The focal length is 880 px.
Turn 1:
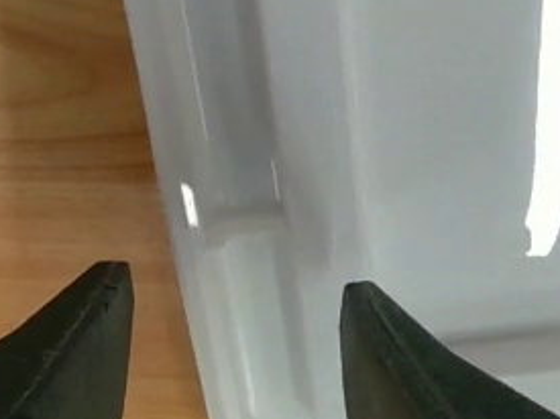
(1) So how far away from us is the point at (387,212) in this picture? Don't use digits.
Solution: One hundred sixty-nine millimetres.
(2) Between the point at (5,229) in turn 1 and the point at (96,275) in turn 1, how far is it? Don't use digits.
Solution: Forty millimetres.
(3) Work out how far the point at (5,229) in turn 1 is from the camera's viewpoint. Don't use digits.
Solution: One hundred sixty-nine millimetres.
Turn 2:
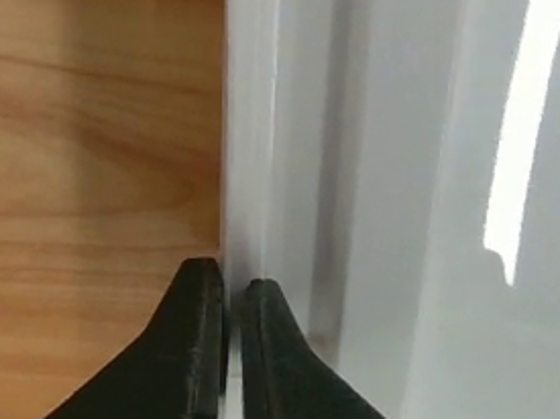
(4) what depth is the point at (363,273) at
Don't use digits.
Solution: One hundred sixty millimetres.
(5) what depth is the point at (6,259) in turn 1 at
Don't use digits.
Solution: One hundred seventy-three millimetres.
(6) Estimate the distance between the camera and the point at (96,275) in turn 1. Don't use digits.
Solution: One hundred thirty-eight millimetres.
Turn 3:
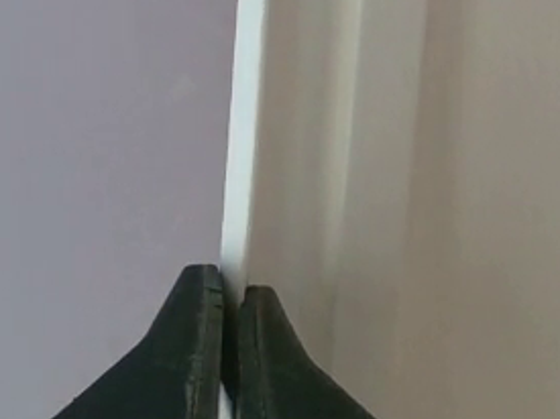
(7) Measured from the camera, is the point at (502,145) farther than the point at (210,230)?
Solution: Nope.
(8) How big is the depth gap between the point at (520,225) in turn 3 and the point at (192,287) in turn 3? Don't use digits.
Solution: Twenty-four millimetres.
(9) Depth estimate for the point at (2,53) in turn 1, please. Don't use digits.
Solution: One hundred fifty-two millimetres.
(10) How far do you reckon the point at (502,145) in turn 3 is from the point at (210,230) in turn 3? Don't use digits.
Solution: Two hundred thirty-three millimetres.
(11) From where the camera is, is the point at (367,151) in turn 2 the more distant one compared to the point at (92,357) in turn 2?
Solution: Nope.
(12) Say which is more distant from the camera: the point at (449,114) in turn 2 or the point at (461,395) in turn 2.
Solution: The point at (461,395) in turn 2.
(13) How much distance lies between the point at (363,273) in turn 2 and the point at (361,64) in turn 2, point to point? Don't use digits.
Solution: Thirty-nine millimetres.
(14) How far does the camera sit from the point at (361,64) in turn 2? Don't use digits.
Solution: One hundred forty-one millimetres.
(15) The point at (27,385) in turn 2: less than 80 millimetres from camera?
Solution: Nope.
